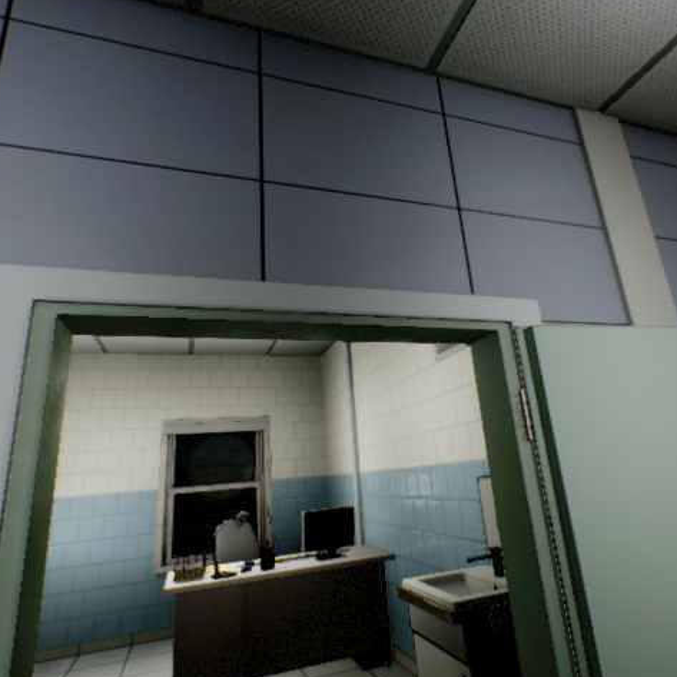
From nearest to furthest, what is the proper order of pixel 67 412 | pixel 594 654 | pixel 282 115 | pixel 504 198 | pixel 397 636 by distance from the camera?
1. pixel 594 654
2. pixel 282 115
3. pixel 504 198
4. pixel 397 636
5. pixel 67 412

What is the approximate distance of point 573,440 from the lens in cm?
157

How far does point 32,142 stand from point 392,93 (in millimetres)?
1366

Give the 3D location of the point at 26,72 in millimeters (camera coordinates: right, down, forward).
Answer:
(-994, -856, 1518)

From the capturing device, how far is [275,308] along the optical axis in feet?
4.89

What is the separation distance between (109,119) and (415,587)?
253 cm

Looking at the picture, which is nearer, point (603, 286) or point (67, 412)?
point (603, 286)

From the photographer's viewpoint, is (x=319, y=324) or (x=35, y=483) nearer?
(x=35, y=483)

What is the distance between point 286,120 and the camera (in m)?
1.76

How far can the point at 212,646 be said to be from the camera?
11.8 ft

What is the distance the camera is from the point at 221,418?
20.1 ft

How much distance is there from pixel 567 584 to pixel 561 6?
7.11 ft

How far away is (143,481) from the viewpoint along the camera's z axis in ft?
18.9

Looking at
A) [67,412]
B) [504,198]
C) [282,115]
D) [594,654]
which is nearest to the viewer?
[594,654]

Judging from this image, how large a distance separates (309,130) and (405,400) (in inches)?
107

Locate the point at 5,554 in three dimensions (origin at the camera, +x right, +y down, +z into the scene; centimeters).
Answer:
(-78, 51, 114)

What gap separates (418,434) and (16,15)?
338cm

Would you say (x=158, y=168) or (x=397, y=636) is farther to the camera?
(x=397, y=636)

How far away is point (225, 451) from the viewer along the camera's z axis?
20.6 ft

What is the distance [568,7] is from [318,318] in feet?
5.32

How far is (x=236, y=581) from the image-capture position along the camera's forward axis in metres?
3.73

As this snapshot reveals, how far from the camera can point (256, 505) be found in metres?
6.13

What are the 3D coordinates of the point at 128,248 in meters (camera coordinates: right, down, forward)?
(-0.64, -0.28, 1.44)
